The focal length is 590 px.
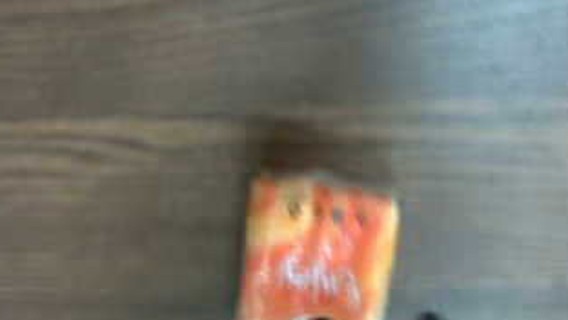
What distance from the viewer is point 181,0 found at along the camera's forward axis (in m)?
0.223

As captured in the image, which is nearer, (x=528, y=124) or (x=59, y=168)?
(x=528, y=124)

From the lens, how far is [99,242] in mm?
245

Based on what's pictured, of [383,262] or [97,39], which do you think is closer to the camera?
[383,262]

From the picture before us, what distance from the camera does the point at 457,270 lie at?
0.220 m

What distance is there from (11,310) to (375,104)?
0.555 feet

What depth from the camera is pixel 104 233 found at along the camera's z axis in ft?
0.799

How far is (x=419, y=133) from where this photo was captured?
0.214 metres

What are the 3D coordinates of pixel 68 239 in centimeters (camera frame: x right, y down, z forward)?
(-8.3, 3.1, 24.7)

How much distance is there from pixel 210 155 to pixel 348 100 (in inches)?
2.23

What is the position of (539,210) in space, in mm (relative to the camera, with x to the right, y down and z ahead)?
(95, 19, 210)

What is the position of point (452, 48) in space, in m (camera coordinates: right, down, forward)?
(0.061, -0.040, 0.207)

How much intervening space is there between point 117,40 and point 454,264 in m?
0.152

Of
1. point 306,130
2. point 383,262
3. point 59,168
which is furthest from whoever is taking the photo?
point 59,168

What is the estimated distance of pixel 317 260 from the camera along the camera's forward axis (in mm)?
202

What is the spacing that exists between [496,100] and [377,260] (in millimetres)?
72

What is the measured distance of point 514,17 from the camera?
0.201 metres

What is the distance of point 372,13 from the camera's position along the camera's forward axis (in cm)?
21.0

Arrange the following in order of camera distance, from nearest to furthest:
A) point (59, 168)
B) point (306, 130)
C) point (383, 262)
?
point (383, 262), point (306, 130), point (59, 168)

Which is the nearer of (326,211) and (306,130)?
(326,211)

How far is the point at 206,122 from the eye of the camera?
8.99 inches

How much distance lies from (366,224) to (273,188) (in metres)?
0.034

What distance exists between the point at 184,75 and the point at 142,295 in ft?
0.292
